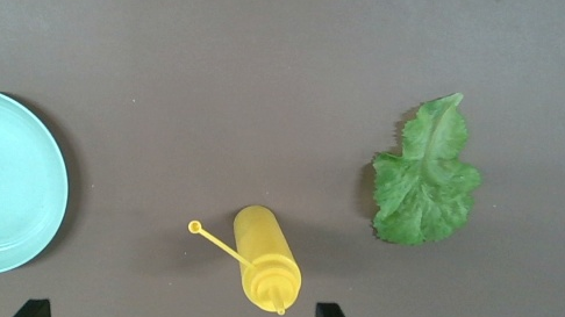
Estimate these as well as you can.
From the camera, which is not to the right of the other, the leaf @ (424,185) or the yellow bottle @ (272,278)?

The yellow bottle

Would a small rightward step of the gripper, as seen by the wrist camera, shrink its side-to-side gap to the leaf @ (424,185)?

Yes

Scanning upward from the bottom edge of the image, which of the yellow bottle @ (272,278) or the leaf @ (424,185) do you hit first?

The yellow bottle

